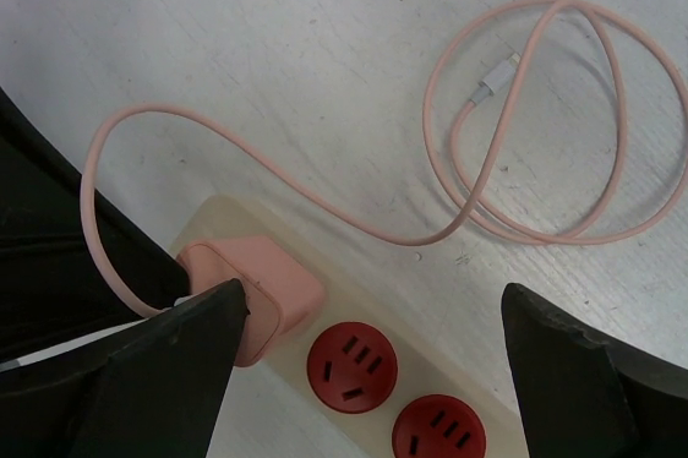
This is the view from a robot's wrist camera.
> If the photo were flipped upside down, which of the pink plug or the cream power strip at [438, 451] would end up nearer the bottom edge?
the pink plug
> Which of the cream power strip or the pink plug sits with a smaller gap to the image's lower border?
the cream power strip
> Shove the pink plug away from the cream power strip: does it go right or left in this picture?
left
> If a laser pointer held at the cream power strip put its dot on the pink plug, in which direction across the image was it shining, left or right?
left
